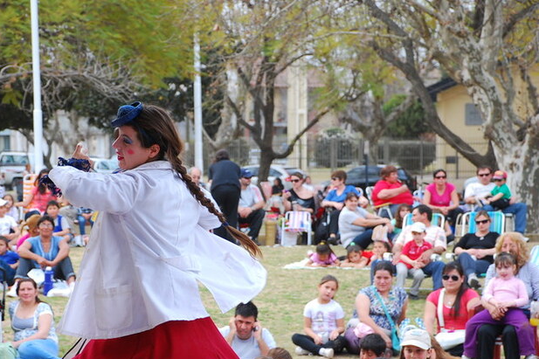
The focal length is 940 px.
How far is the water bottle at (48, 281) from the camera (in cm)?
1186.7
